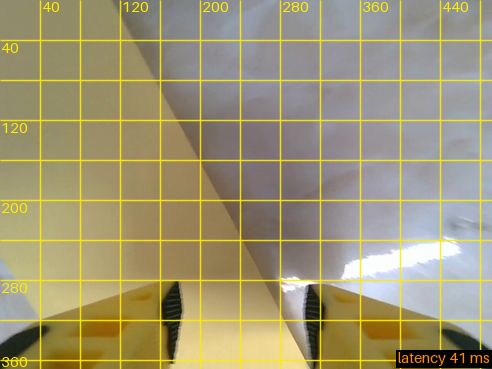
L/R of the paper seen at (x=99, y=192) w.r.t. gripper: left
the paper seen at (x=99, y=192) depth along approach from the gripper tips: 36 millimetres
